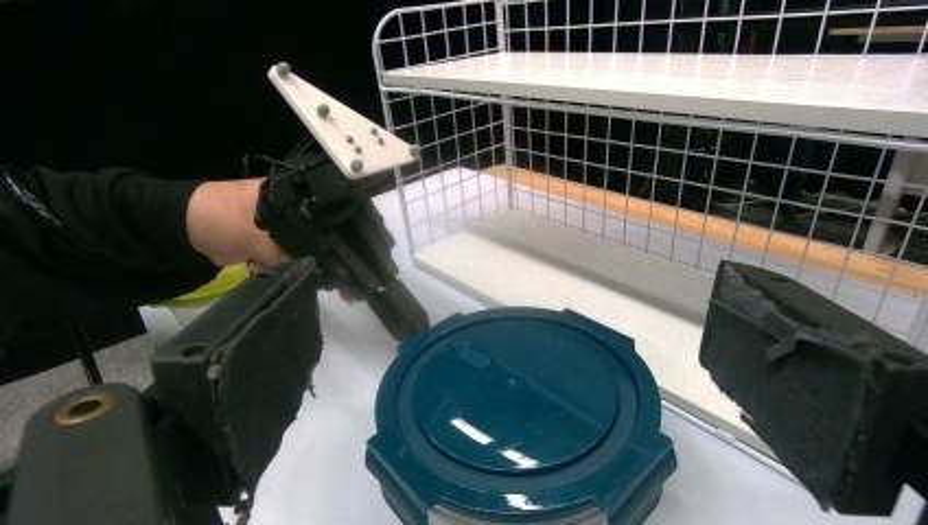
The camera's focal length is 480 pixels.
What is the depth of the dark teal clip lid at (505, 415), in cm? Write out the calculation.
Physical span ≈ 13.7 cm
Edges: (377, 414), (660, 417)
Span in the image = √((660 - 377)² + (417 - 414)²) = 283 px
Distance = focal length · physical span / span in the image = 480 · 13.7 / 283 = 23.2 cm
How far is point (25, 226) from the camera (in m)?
0.314
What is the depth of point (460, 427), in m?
0.228
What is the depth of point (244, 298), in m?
0.076
